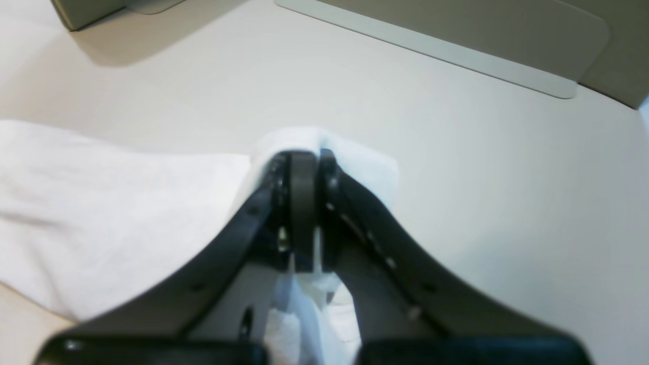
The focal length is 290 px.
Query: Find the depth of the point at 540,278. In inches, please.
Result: 10.6 in
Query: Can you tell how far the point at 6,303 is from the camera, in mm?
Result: 250 mm
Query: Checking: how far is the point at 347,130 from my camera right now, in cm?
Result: 36.9 cm
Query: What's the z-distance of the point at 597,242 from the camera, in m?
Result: 0.290 m
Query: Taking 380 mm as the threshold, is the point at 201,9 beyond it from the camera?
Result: Yes
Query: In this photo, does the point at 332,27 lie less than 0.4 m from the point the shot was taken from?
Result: No
